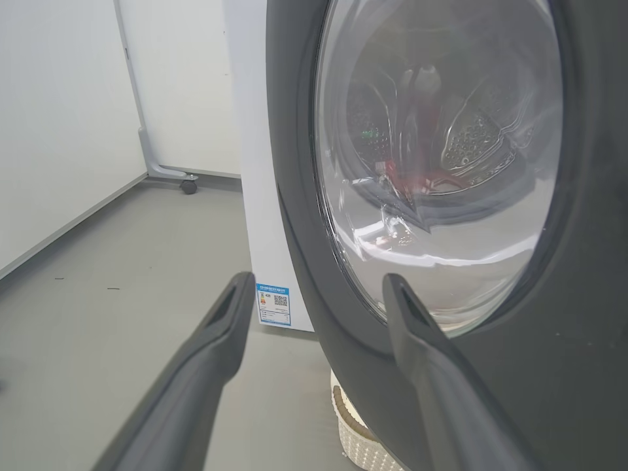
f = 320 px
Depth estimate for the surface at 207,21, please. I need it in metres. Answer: 0.924
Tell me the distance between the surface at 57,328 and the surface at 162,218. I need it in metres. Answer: 0.486
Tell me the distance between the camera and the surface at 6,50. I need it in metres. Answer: 0.668
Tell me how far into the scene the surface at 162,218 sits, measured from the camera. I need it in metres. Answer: 1.075
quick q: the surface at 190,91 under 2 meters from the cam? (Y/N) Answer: Y.
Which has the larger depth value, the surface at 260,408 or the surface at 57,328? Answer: surface at 57,328
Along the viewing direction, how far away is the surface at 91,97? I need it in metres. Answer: 0.913
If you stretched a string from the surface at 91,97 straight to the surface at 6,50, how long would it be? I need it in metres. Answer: 0.246
